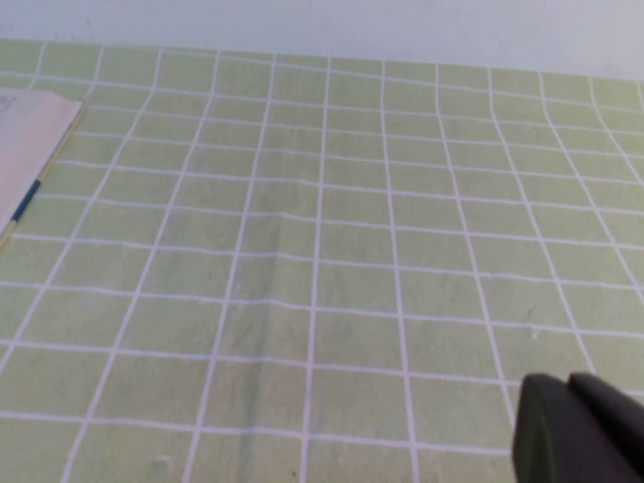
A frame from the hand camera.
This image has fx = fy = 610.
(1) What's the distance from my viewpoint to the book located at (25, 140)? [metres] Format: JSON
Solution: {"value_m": 0.430}
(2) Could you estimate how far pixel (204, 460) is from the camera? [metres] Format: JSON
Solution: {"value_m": 0.264}
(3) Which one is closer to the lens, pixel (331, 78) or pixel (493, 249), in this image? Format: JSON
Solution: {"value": "pixel (493, 249)"}
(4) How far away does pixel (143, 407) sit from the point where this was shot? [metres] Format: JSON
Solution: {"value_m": 0.281}
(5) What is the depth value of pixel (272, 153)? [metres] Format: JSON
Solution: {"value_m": 0.457}
